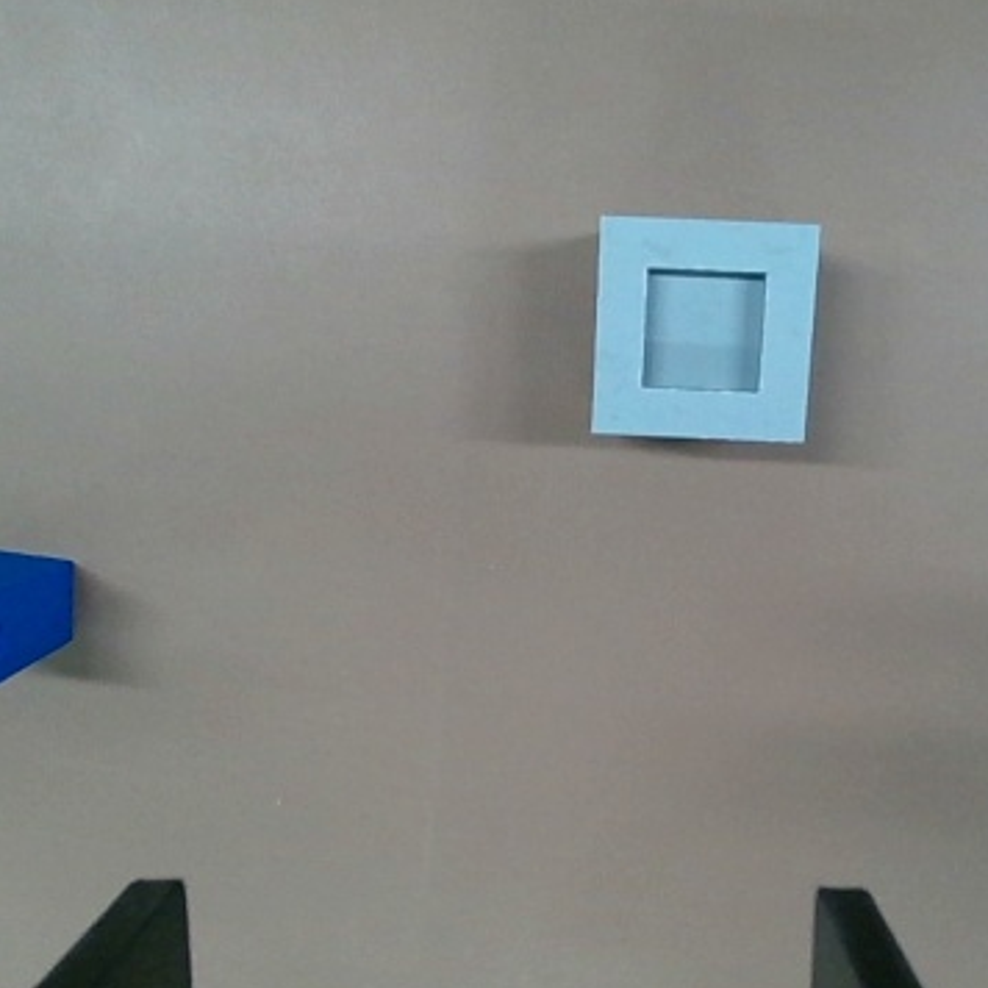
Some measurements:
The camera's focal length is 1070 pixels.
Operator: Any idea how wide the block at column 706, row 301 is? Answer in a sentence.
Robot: Measured across, the block at column 706, row 301 comes to 8.9 cm.
